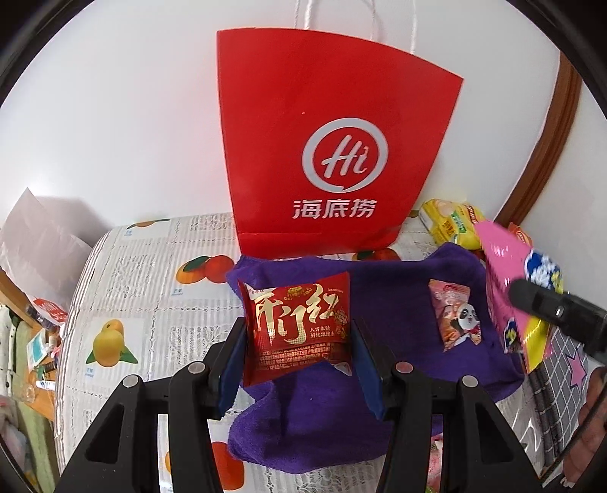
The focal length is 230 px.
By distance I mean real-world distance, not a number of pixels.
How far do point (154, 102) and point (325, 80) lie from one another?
0.736ft

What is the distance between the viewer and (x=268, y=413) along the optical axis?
0.519 feet

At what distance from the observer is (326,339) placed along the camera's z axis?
0.328ft

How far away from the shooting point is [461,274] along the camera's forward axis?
28.6 centimetres

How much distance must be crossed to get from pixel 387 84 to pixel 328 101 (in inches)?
2.21

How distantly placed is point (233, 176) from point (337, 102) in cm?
11.7

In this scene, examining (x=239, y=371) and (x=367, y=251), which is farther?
(x=367, y=251)

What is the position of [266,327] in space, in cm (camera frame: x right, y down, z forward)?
(-1.5, 3.0, 10.3)

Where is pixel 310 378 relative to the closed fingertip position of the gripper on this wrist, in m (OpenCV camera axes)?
(0.012, 0.080, 0.082)

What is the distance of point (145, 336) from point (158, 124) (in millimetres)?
272

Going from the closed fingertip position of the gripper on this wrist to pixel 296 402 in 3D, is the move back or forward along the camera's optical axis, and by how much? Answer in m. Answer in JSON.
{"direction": "forward", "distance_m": 0.066}

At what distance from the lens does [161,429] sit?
0.159 meters

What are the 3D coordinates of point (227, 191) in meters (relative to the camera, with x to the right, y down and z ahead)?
(-0.112, -0.112, 0.341)

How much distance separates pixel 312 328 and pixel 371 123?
179 mm

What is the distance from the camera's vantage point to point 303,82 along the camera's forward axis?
14.0 cm

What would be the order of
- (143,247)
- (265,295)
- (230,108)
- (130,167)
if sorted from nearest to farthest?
(265,295) → (230,108) → (130,167) → (143,247)

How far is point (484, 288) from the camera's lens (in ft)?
0.864

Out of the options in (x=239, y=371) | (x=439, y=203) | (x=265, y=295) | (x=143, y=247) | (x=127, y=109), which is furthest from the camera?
(x=439, y=203)

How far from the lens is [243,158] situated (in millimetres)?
191

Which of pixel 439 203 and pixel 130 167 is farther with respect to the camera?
pixel 439 203

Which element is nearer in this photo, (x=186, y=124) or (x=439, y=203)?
(x=186, y=124)

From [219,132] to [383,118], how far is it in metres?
0.210

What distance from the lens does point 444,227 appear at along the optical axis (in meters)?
0.347

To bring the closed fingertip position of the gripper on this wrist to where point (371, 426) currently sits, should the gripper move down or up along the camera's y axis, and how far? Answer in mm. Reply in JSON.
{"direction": "down", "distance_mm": 126}

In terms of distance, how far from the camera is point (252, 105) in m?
0.151

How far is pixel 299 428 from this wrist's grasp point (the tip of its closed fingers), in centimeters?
12.9

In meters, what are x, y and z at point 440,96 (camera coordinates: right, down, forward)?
(0.135, -0.160, 0.148)
